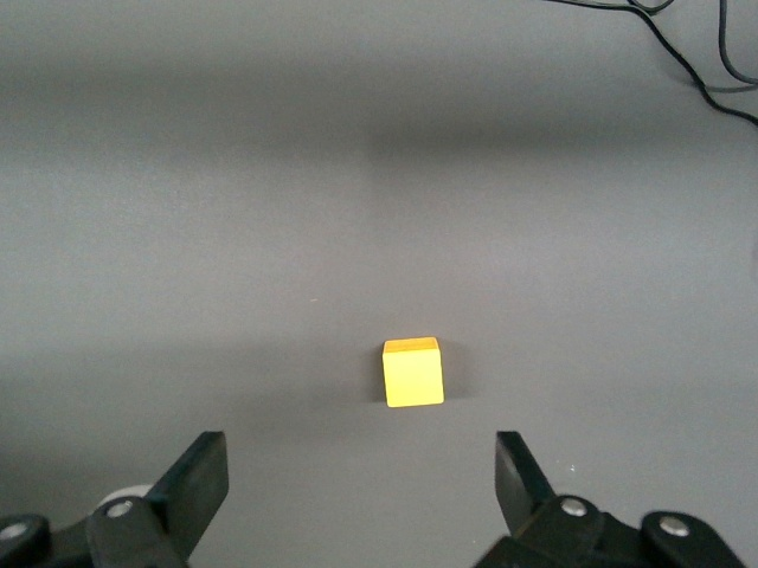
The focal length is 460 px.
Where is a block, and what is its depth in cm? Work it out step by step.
Location: (413, 372)
Opposite edges: (410, 339), (415, 406)
Size in pixels = √((415 − 410)² + (406 − 339)²) = 67 px
Physical size ≈ 6.2 cm
Distance = focal length × physical size / size in pixels = 460 × 6.2 / 67 = 42.6 cm
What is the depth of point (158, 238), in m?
0.451
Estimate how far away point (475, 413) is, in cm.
45.6
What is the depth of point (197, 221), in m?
0.448
